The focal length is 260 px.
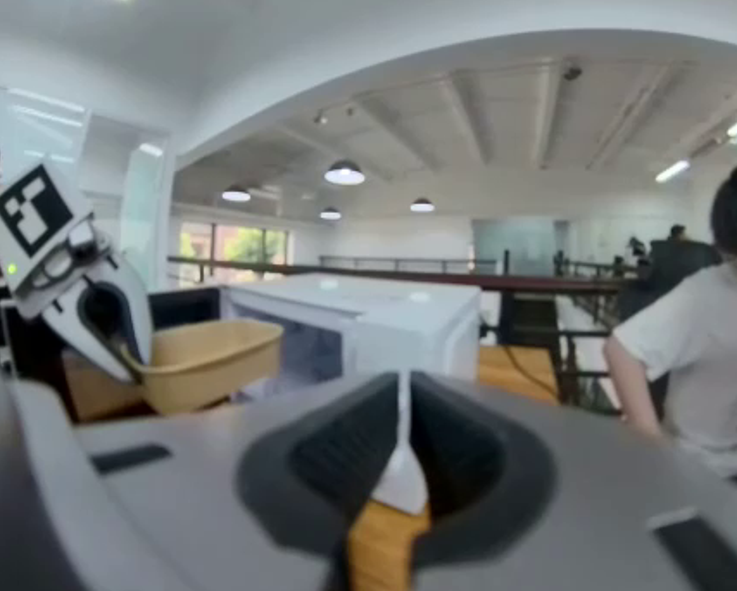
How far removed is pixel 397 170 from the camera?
5.73m

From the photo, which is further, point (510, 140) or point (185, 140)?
point (510, 140)

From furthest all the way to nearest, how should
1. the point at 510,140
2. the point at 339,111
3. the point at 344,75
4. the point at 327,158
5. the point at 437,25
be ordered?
1. the point at 327,158
2. the point at 510,140
3. the point at 339,111
4. the point at 344,75
5. the point at 437,25

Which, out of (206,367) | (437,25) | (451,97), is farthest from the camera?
(451,97)

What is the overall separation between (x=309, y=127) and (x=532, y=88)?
145.38 inches

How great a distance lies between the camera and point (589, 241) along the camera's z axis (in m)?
3.95

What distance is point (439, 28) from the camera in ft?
2.90

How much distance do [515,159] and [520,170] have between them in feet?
0.90

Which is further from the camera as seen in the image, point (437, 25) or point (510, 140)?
point (510, 140)

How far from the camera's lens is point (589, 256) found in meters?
3.98

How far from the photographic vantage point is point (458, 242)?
5393 mm

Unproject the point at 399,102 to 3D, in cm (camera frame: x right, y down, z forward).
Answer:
(43.9, -307.8, 345.6)

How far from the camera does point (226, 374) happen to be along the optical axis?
10.23 inches

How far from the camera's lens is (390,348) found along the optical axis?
0.26m

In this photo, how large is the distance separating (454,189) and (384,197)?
5.881 feet

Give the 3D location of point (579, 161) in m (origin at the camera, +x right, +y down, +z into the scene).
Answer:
(4.312, -2.615, 3.843)

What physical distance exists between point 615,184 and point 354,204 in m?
6.12

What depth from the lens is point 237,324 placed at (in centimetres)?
34.4

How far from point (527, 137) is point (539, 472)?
557.6 cm

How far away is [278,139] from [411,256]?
3775mm

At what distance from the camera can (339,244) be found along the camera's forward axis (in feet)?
22.57

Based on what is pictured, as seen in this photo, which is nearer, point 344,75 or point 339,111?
point 344,75

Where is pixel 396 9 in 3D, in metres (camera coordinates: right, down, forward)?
(0.110, -1.674, 0.981)
